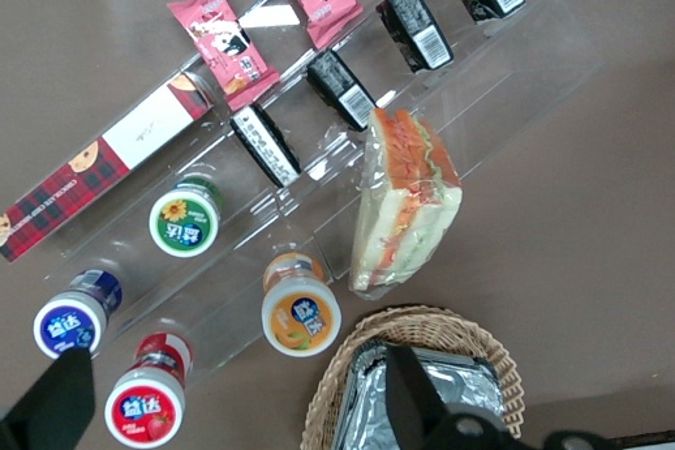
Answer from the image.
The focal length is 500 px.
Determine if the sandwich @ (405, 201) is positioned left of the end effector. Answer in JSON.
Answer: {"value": false}
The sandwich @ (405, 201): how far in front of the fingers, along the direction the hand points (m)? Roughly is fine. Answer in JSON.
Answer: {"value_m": 0.17}
